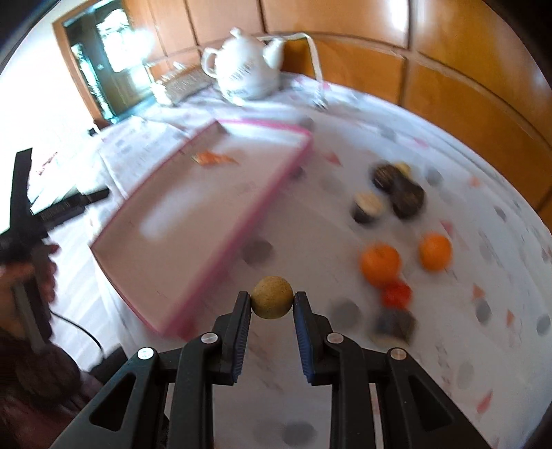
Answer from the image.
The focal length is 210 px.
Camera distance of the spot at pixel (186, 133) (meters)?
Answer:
Estimated at 0.380 meters.
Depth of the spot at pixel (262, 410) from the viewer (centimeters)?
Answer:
Looks like 13.5 centimeters.
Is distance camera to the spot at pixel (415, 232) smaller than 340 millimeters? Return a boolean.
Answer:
true
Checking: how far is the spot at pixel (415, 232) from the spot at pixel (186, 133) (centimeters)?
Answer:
It's about 44.5 centimeters.
